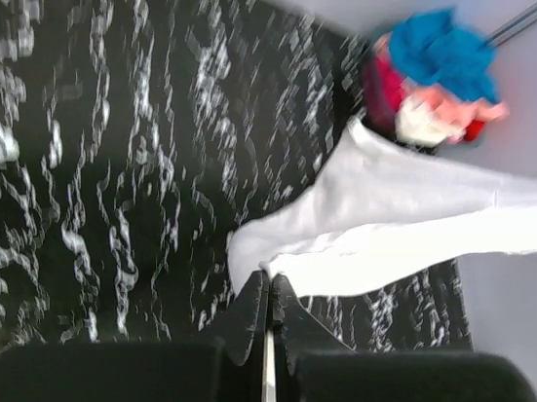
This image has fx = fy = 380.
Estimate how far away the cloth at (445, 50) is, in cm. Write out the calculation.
Actual span ≈ 20.4 cm
Opposite edges: (393, 31), (489, 66)
Apparent span = √((489 − 393)² + (66 − 31)²) = 102 px
Distance = focal length × actual span / apparent span = 380 × 20.4 / 102 = 76.0 cm
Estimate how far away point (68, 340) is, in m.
0.44
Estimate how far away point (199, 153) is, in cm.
58.4
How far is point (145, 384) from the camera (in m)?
0.04
